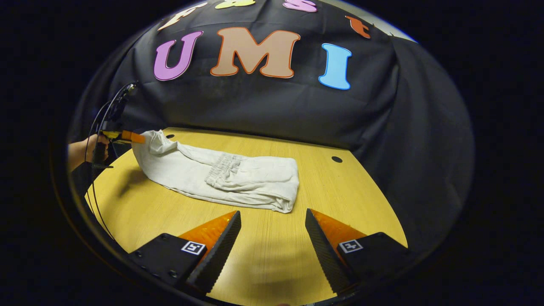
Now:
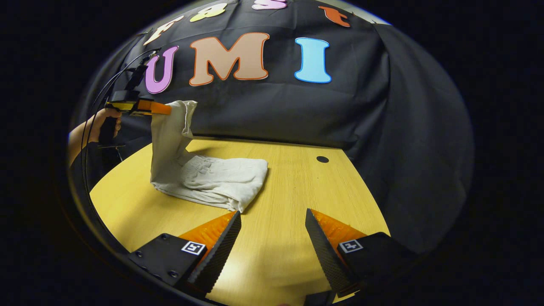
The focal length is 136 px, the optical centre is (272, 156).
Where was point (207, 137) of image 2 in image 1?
[220, 132]
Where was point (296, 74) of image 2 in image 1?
[320, 78]
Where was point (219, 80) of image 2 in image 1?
[244, 73]
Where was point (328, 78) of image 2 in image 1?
[347, 85]
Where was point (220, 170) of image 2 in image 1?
[252, 168]
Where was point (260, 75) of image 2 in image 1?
[286, 74]
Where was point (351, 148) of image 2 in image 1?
[357, 150]
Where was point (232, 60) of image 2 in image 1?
[260, 55]
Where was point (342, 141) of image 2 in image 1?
[351, 143]
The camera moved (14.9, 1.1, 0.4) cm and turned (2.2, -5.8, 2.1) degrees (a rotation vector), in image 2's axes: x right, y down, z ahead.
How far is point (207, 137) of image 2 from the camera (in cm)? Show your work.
Match in image 1: (220, 132)
Lens distortion: too large to triangulate
Depth: about 72.9 cm
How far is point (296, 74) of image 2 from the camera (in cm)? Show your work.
Match in image 1: (320, 78)
Lens distortion: too large to triangulate
Depth: about 47.8 cm
